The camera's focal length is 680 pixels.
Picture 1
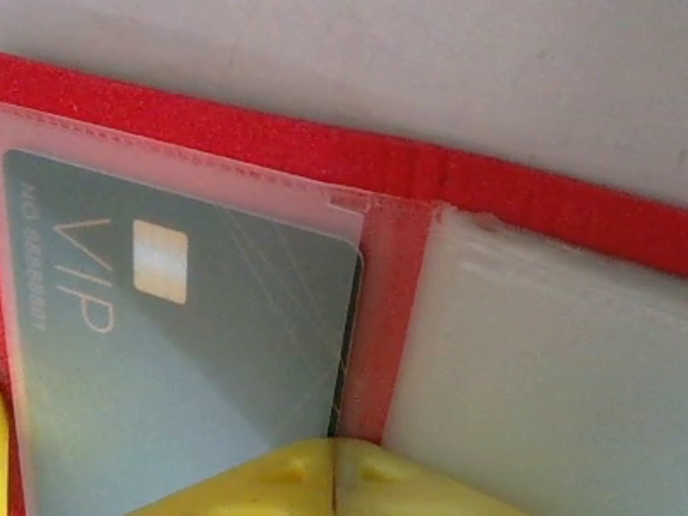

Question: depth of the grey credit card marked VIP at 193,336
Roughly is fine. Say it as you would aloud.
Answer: nine centimetres

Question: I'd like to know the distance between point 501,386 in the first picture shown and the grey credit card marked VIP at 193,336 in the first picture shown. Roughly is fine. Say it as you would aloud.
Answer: four centimetres

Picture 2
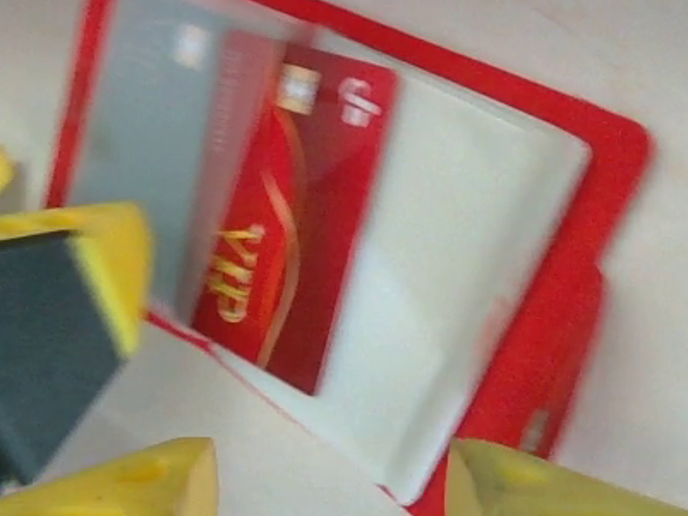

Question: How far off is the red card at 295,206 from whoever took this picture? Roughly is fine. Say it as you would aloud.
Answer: seventeen centimetres

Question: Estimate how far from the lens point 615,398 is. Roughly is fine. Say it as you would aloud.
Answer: fourteen centimetres

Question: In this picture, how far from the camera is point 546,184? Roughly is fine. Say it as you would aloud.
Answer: fifteen centimetres

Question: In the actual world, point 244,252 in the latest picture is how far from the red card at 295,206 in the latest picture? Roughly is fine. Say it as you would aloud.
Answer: two centimetres

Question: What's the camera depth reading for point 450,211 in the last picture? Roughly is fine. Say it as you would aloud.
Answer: sixteen centimetres

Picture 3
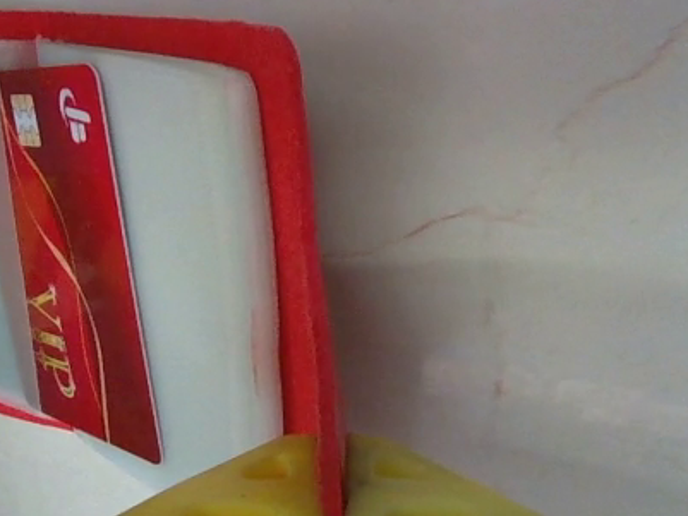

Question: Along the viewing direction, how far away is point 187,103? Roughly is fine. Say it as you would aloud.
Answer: eleven centimetres

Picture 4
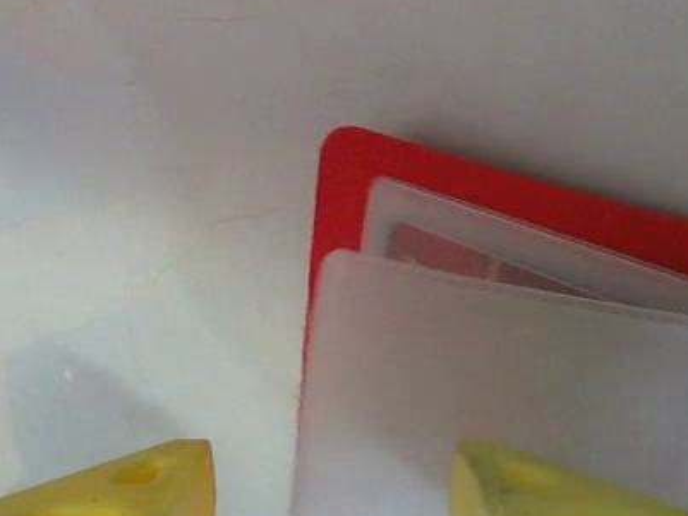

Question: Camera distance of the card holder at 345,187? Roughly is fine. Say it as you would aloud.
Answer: thirteen centimetres

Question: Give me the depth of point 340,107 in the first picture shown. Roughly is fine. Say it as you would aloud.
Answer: eight centimetres

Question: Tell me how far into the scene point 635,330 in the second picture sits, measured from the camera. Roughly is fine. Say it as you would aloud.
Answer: fourteen centimetres

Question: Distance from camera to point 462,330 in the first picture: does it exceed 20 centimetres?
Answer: nope

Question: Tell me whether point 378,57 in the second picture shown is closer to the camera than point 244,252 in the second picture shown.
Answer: yep

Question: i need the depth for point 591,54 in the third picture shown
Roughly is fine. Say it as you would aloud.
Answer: eleven centimetres

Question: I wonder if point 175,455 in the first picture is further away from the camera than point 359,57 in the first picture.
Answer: yep

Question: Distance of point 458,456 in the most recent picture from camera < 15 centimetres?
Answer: yep

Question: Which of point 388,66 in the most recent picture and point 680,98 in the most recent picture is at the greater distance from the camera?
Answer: point 388,66 in the most recent picture

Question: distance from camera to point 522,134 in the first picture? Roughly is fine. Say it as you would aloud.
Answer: seven centimetres

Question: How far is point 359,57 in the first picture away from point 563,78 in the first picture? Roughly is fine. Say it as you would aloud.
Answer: two centimetres

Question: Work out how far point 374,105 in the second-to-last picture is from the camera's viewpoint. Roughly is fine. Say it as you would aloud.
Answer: twelve centimetres

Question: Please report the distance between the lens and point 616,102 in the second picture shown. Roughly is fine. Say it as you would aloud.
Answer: fourteen centimetres

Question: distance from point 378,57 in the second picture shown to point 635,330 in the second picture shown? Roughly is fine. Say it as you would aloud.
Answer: eight centimetres

